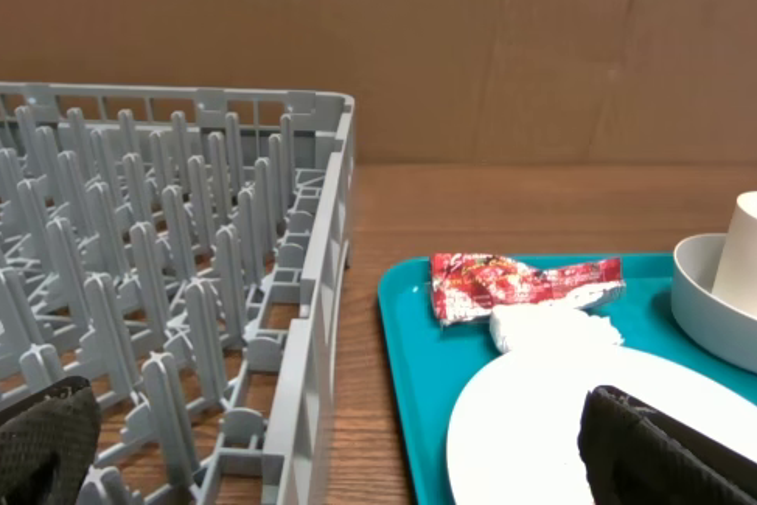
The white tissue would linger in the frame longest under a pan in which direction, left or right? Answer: Right.
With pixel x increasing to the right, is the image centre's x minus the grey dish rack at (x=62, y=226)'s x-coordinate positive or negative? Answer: Positive.
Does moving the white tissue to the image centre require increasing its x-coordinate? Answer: No.
